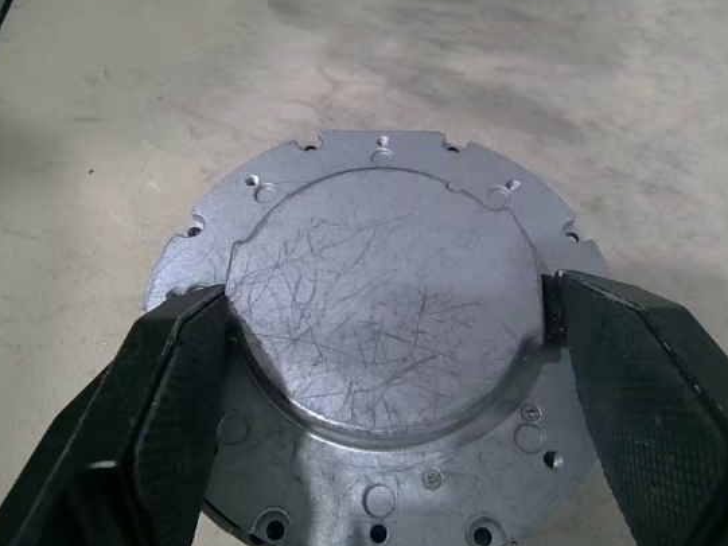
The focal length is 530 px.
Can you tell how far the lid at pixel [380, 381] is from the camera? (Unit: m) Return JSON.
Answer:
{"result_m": 0.089}
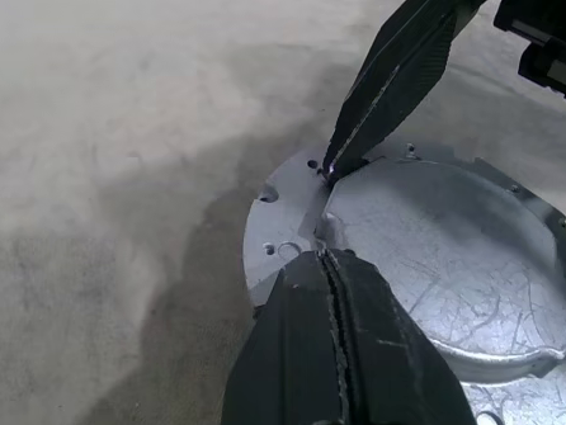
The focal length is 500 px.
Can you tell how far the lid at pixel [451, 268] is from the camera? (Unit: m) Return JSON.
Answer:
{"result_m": 0.111}
